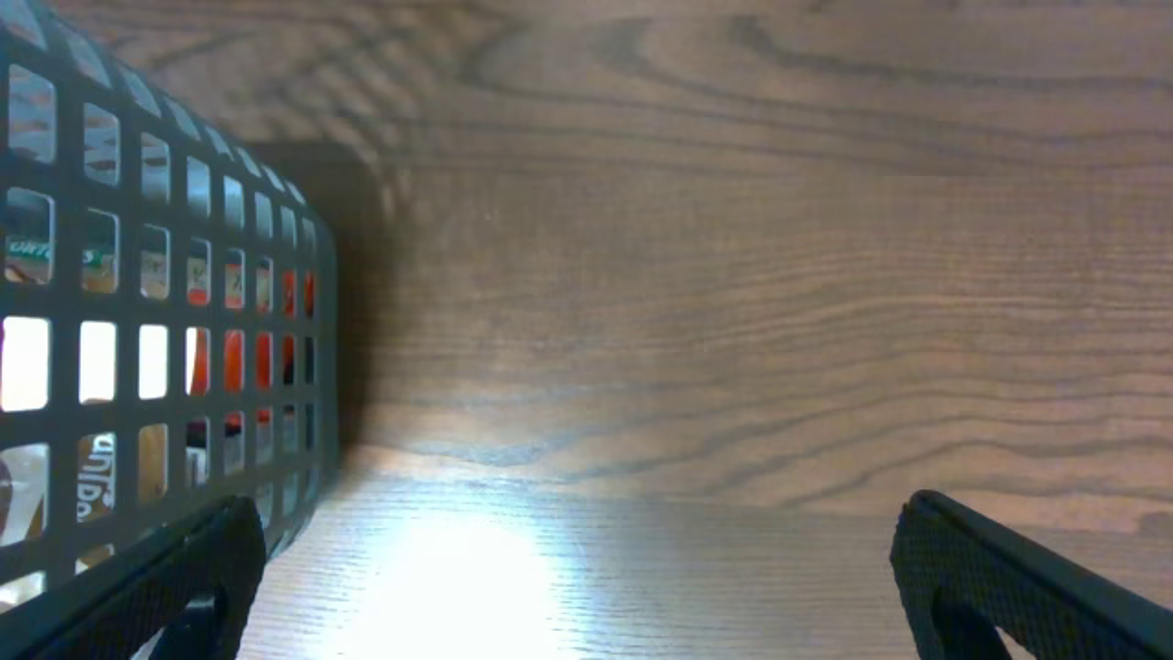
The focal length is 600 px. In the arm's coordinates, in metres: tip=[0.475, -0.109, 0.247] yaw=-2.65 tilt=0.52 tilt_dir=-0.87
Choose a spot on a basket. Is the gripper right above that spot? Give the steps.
Basket: pixel (169, 312)
Where the gripper would land: (635, 421)
Gap right in the image ≈ -0.165 m
Gap up in the image ≈ 0.048 m
Image right, in the arm's axes = (cos(yaw), sin(yaw)) = (cos(-2.65), sin(-2.65)) = (-0.882, -0.472)
Image up, in the arm's axes = (-sin(yaw), cos(yaw)) = (0.472, -0.882)
Move = gap right * image right + gap up * image up = -0.165 * (-0.882, -0.472) + 0.048 * (0.472, -0.882) = (0.168, 0.036) m
Target = tip + move = (0.475, -0.109) + (0.168, 0.036) = (0.643, -0.073) m
Distance to move = sqrt(0.168^2 + 0.036^2) = 0.172 m
Lined up (within 0.02 m)? 0.172 >= 0.02, so no
